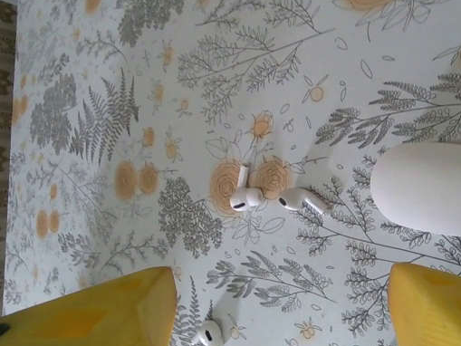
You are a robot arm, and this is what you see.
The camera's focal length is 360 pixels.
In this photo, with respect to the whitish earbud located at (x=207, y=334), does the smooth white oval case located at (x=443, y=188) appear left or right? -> right
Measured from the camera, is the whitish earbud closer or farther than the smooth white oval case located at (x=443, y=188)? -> farther
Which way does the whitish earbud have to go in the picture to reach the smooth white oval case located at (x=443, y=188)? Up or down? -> up
